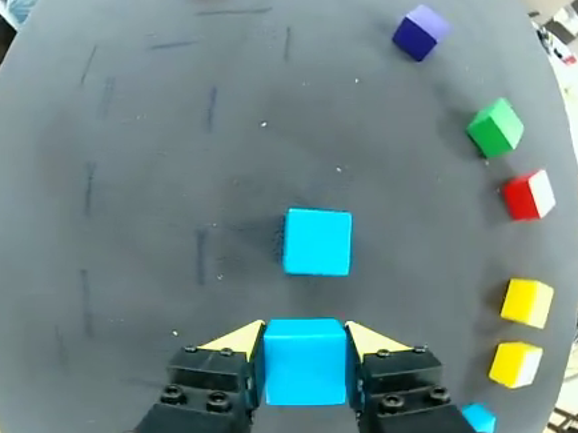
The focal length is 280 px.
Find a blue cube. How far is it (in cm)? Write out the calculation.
Location: (316, 249)
Edge pixels: (285, 240), (351, 244)
Apparent span = √((351 − 285)² + (244 − 240)²) = 66 px
Real span ≈ 3.1 cm
Depth = focal length × real span ÷ apparent span = 280 × 3.1 ÷ 66 = 13.2 cm
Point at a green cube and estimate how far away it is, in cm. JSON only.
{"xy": [494, 129], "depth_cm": 15.7}
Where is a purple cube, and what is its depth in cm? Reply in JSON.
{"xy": [420, 32], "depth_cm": 15.6}
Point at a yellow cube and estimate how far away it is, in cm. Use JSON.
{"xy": [526, 305], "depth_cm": 14.8}
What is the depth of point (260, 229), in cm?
15.6
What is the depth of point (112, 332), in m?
0.14
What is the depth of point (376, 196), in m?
0.17
